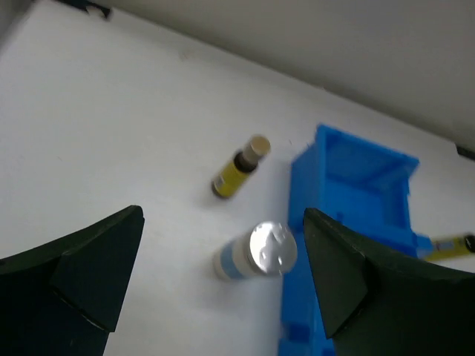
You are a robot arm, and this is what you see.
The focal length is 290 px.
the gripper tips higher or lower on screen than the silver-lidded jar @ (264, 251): Higher.
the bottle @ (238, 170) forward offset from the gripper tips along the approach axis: 0.186 metres.
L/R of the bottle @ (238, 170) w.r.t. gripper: Right.
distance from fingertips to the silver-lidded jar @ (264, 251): 0.179 metres.
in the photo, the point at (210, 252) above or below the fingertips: Below.
